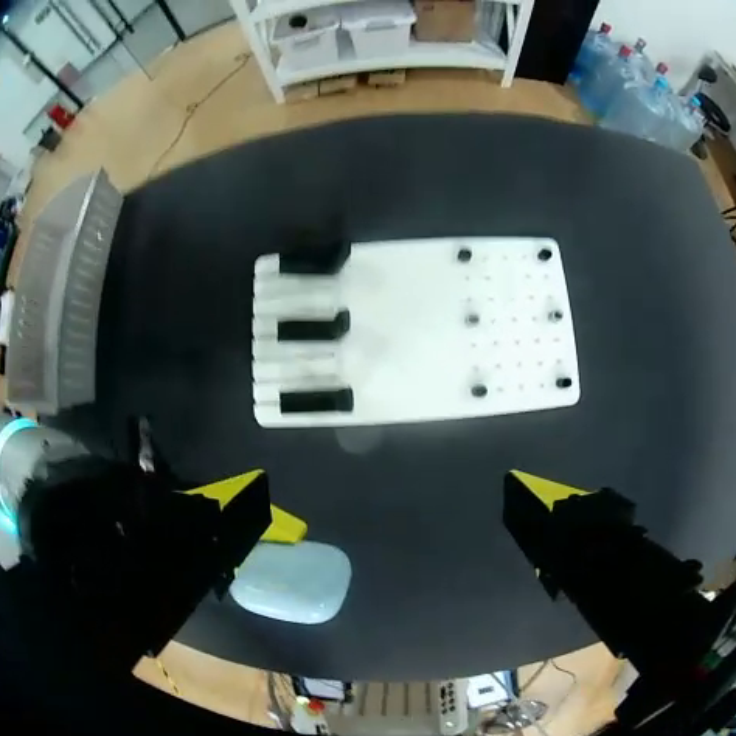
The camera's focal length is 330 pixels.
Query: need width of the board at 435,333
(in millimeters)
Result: 164 mm
